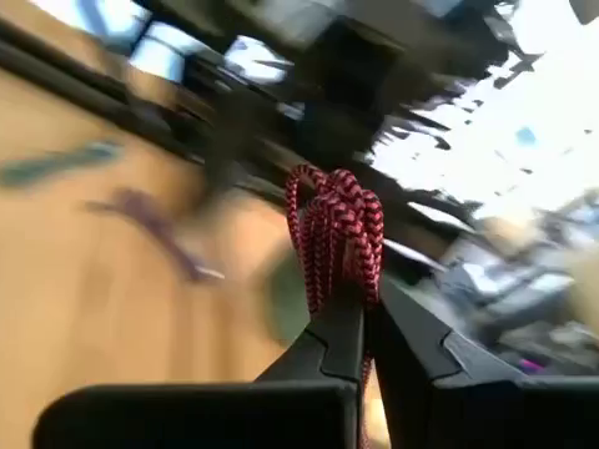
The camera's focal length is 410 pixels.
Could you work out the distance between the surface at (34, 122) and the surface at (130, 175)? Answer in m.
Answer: ~0.122 m
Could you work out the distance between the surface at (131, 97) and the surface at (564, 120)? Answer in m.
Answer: ~3.480 m
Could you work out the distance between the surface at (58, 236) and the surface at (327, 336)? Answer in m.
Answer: ~0.466 m
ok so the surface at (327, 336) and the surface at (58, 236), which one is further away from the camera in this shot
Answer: The surface at (58, 236) is further away.
